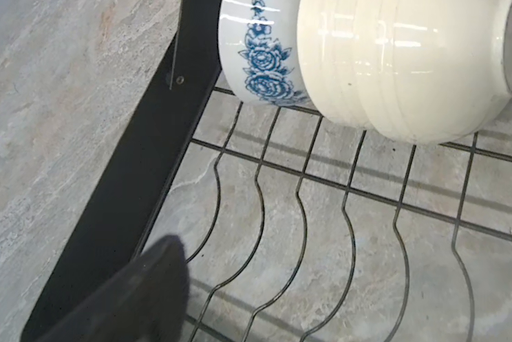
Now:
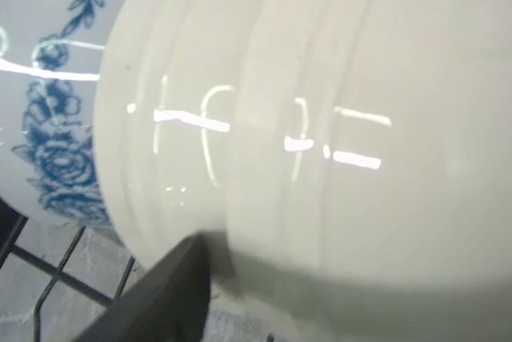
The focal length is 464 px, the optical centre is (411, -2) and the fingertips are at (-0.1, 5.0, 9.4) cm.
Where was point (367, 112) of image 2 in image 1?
[408, 24]
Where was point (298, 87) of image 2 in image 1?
[379, 16]
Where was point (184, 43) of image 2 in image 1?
[329, 0]
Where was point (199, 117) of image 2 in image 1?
[338, 32]
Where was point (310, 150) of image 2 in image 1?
[387, 43]
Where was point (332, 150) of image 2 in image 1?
[395, 42]
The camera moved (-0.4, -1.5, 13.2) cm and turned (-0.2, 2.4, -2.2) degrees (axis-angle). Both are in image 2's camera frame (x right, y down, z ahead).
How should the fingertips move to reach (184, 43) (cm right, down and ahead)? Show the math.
In image 1: (329, 0)
Lens distortion: small
Without the rotation = (329, 0) rotated by (0.2, -2.4, 2.2) degrees = (309, -5)
Shift in x = 309 - 184 = 125 px
Pixels from centre = 309 - 411 = -102 px
Depth = (focal length * move right - pixels from centre * move ahead) / shift = (464 * (-0.4) - (-102) * 13.2) / 125 = (-185.6 - (-1346.4)) / 125 = 1160.8 / 125 = 9.3 cm
Right of the camera = (x - centre x) * depth / focal length = (184 - 411) * 9.3 / 464 = -4.5 cm
Down from the camera = (y - centre y) * depth / focal length = (43 - (-2)) * 9.3 / 464 = 0.9 cm
From the fingertips = (right, down, depth) - fingertips = (-4.5, 0.9, 9.3) - (-0.1, 5.0, 9.4) = (-4.4, -4.1, -0.1) cm
Between the fingers? no
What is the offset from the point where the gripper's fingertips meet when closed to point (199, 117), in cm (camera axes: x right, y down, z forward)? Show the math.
In image 1: (338, 32)
Lens distortion: small
Without the rotation = (338, 32) rotated by (0.2, -2.4, 2.2) degrees = (317, 27)
Shift in x = 317 - 199 = 118 px
Pixels from centre = 317 - 411 = -94 px
Depth = (focal length * move right - pixels from centre * move ahead) / shift = (464 * (-0.4) - (-94) * 13.2) / 118 = (-185.6 - (-1240.8)) / 118 = 1055.2 / 118 = 8.9 cm
Right of the camera: about -4.1 cm
Down from the camera: about 2.1 cm
From the fingertips = (right, down, depth) - fingertips = (-4.1, 2.1, 8.9) - (-0.1, 5.0, 9.4) = (-4.0, -2.9, -0.5) cm
Between the fingers? no
